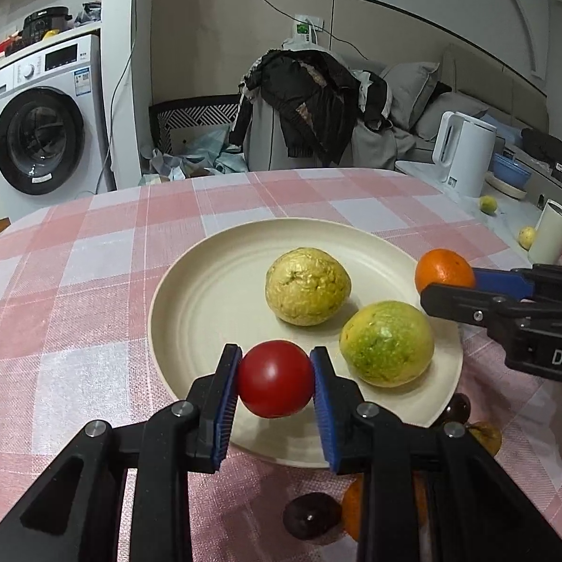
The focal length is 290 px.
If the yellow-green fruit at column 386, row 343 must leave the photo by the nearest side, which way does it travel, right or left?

Right.

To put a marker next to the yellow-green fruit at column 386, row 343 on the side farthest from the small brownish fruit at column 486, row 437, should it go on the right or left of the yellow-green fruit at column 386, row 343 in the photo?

Left.

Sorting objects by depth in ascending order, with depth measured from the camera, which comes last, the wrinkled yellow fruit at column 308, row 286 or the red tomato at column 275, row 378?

The wrinkled yellow fruit.

